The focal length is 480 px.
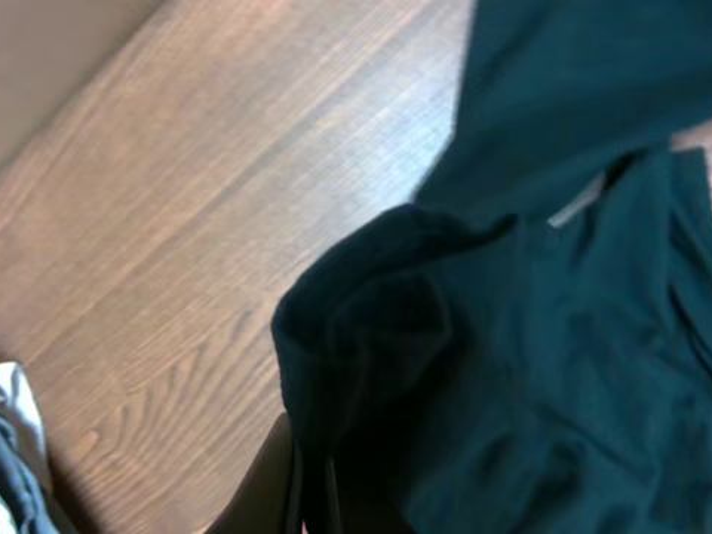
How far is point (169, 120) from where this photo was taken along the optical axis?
0.40 m

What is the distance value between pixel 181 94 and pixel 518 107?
267mm

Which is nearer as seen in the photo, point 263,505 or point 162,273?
point 263,505

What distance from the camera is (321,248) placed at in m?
0.37

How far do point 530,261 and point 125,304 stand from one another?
0.33 m

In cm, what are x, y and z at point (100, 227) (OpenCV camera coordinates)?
(-22.8, -3.5, 41.1)

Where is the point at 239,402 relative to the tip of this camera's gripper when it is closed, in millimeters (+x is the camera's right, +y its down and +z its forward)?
(-87, 77, 292)

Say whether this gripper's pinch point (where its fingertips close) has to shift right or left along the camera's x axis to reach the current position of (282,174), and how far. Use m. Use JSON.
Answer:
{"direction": "left", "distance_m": 0.050}

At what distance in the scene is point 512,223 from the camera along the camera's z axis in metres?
0.31

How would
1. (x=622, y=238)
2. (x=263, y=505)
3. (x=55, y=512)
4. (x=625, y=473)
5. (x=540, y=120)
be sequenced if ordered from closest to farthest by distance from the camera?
1. (x=263, y=505)
2. (x=625, y=473)
3. (x=622, y=238)
4. (x=540, y=120)
5. (x=55, y=512)

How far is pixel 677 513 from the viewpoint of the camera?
0.907ft

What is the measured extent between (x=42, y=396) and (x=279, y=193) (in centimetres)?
29.5

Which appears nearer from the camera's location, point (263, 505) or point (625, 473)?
point (263, 505)

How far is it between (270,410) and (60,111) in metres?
0.33

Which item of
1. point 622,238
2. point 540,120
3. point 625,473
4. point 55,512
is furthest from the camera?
point 55,512

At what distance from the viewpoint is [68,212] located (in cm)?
41.7

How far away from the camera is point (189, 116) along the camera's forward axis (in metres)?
0.40

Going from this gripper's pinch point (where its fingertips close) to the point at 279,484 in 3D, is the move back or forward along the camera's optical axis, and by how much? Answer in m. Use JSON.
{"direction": "back", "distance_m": 0.030}

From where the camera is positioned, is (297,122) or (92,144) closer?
(297,122)

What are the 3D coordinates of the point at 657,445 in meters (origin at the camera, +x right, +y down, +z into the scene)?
(0.169, 0.100, 0.282)

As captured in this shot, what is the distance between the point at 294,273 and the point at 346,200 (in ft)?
0.23

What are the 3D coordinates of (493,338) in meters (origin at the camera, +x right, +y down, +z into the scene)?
(0.080, 0.042, 0.291)

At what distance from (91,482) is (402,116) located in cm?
41.3

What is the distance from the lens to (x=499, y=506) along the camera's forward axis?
0.28m

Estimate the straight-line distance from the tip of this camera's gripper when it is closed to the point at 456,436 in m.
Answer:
0.21

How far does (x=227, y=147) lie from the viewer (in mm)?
389

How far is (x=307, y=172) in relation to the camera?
1.235 feet
